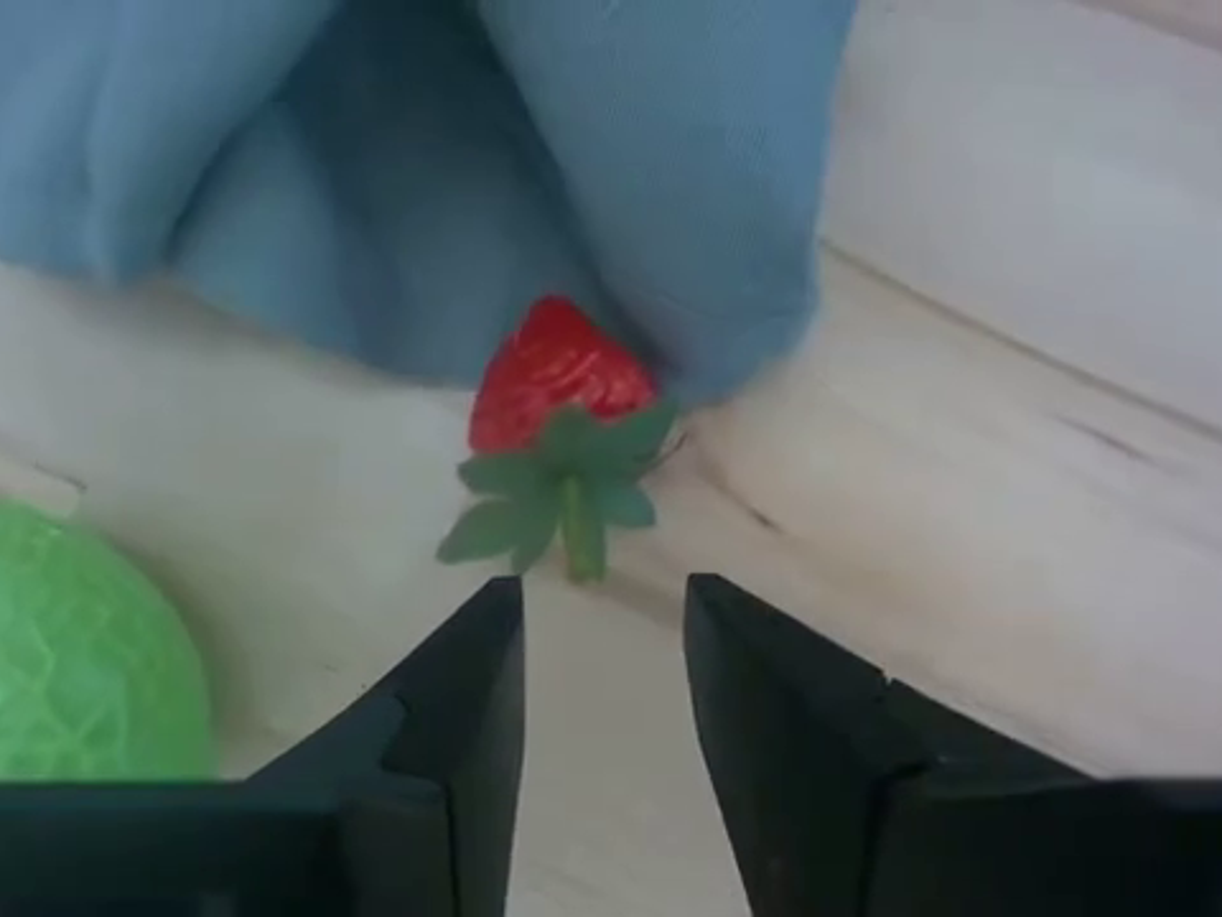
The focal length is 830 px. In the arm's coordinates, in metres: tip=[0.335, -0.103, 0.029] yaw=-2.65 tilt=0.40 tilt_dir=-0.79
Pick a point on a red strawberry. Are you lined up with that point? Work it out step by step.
Red strawberry: pixel (571, 419)
Spot straight below the gripper: (613, 571)
Gap right in the picture ≈ -0.006 m
Gap up in the picture ≈ 0.026 m
Picture right, in the arm's axes = (cos(yaw), sin(yaw)) = (cos(-2.65), sin(-2.65)) = (-0.882, -0.472)
Picture up, in the arm's axes = (-sin(yaw), cos(yaw)) = (0.472, -0.882)
Move = gap right * picture right + gap up * picture up = -0.006 * (-0.882, -0.472) + 0.026 * (0.472, -0.882) = (0.018, -0.020) m
Goal = tip + move = (0.335, -0.103) + (0.018, -0.020) = (0.353, -0.123) m
Distance to move = sqrt(0.018^2 + (-0.020)^2) = 0.027 m
Lined up (within 0.02 m)? 0.027 >= 0.02, so no
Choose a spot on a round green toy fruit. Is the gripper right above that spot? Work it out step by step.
Round green toy fruit: pixel (6, 653)
Spot straight below the gripper: (613, 571)
Gap right in the picture ≈ -0.087 m
Gap up in the picture ≈ -0.009 m
Picture right, in the arm's axes = (cos(yaw), sin(yaw)) = (cos(-2.65), sin(-2.65)) = (-0.882, -0.472)
Picture up, in the arm's axes = (-sin(yaw), cos(yaw)) = (0.472, -0.882)
Move = gap right * picture right + gap up * picture up = -0.087 * (-0.882, -0.472) + (-0.009) * (0.472, -0.882) = (0.072, 0.049) m
Goal = tip + move = (0.335, -0.103) + (0.072, 0.049) = (0.407, -0.054) m
Distance to move = sqrt(0.072^2 + 0.049^2) = 0.087 m
Lined up (within 0.02 m)? 0.087 >= 0.02, so no
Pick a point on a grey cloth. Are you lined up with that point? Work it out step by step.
Grey cloth: pixel (390, 164)
Spot straight below the gripper: (613, 571)
Gap right in the picture ≈ -0.040 m
Gap up in the picture ≈ 0.075 m
Picture right, in the arm's axes = (cos(yaw), sin(yaw)) = (cos(-2.65), sin(-2.65)) = (-0.882, -0.472)
Picture up, in the arm's axes = (-sin(yaw), cos(yaw)) = (0.472, -0.882)
Move = gap right * picture right + gap up * picture up = -0.040 * (-0.882, -0.472) + 0.075 * (0.472, -0.882) = (0.071, -0.047) m
Goal = tip + move = (0.335, -0.103) + (0.071, -0.047) = (0.406, -0.150) m
Distance to move = sqrt(0.071^2 + (-0.047)^2) = 0.085 m
Lined up (within 0.02 m)? 0.085 >= 0.02, so no
